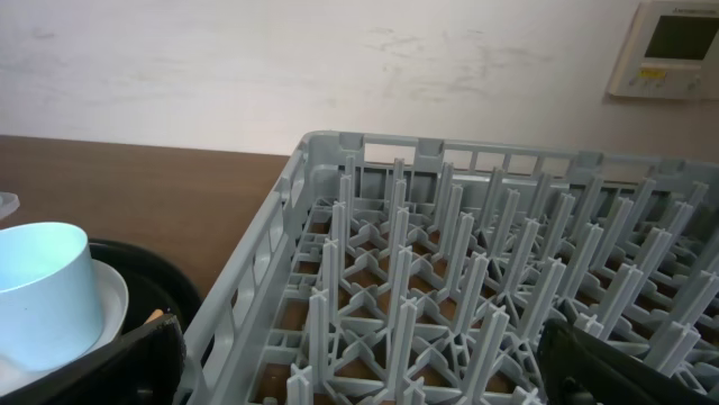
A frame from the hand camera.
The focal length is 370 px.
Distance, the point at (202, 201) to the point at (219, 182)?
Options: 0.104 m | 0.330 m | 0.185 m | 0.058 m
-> 0.058 m
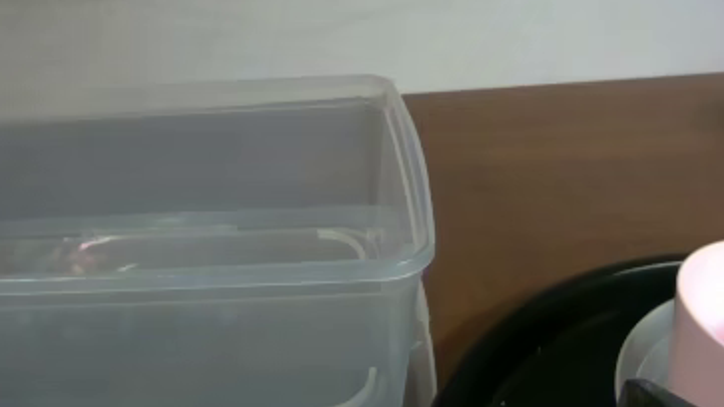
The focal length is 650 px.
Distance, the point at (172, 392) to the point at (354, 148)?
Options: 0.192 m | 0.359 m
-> 0.192 m
